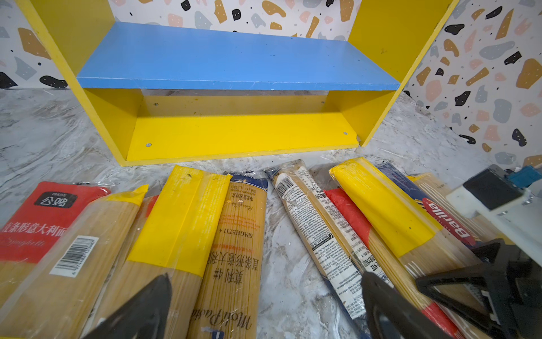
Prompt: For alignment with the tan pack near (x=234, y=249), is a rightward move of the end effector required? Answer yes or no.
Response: no

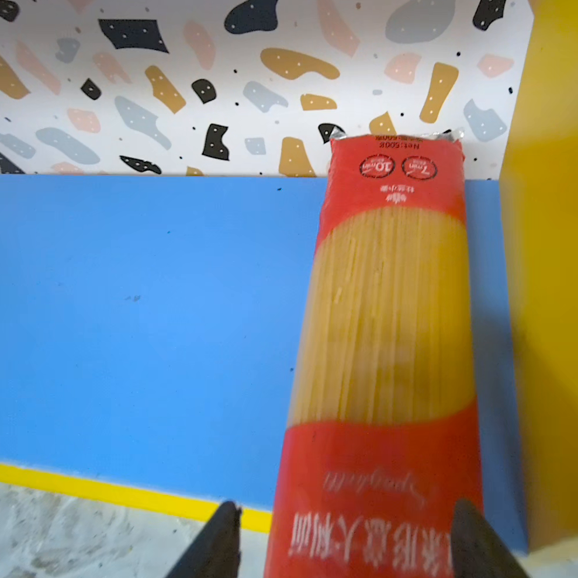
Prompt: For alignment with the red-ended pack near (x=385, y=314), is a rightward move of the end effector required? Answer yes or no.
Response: yes

